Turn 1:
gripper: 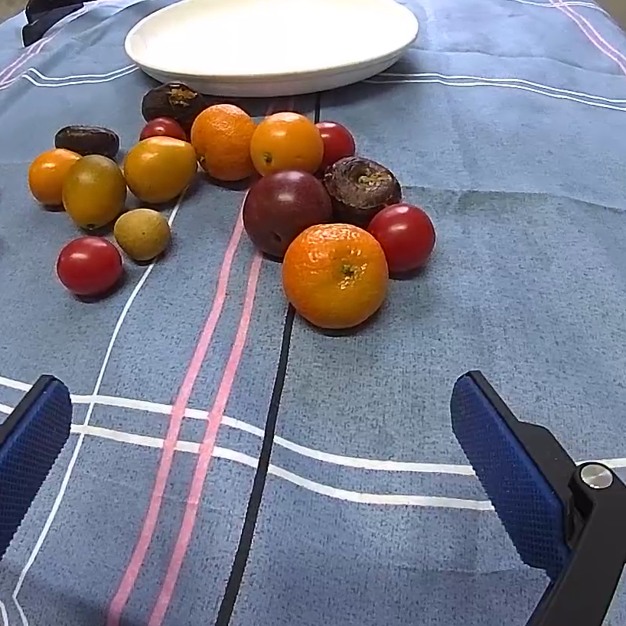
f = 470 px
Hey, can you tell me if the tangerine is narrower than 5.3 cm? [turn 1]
Yes

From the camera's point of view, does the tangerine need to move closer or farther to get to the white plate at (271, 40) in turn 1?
Farther

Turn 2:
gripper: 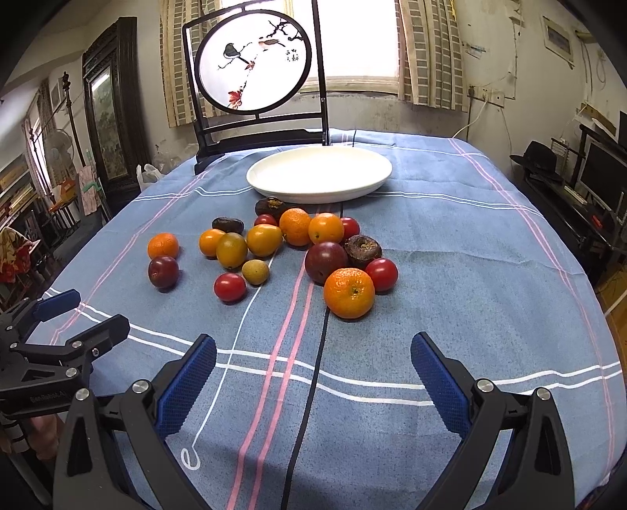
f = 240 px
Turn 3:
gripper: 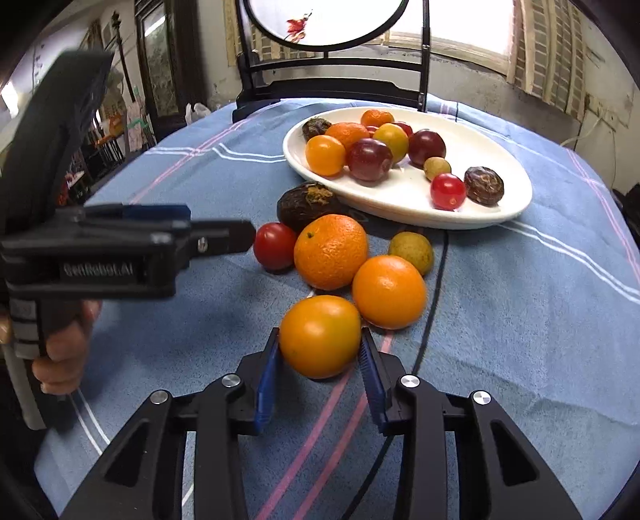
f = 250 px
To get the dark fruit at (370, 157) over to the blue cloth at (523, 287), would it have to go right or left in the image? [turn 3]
Right

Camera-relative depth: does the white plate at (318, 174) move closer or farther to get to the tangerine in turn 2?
Closer

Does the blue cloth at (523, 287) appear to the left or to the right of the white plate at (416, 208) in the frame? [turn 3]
Right

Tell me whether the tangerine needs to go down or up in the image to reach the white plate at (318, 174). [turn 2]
Up

